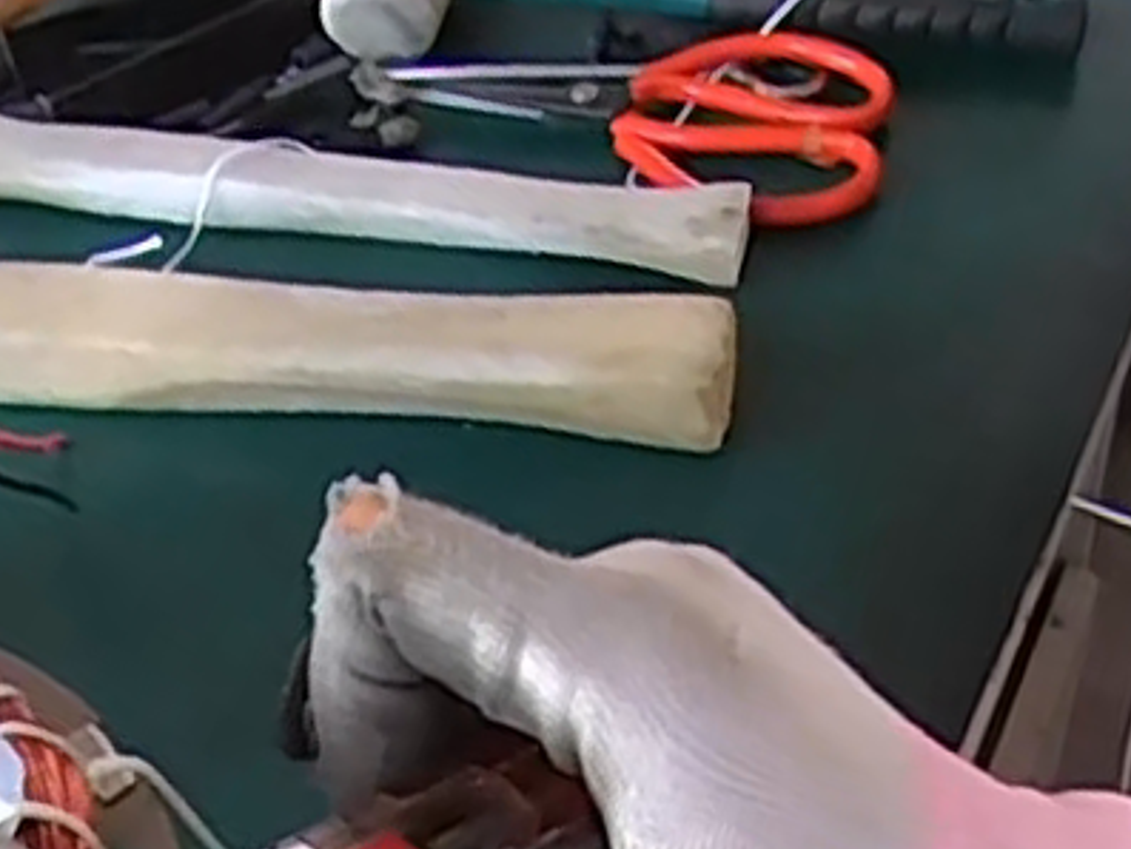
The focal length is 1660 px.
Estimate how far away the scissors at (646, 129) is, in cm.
60.7
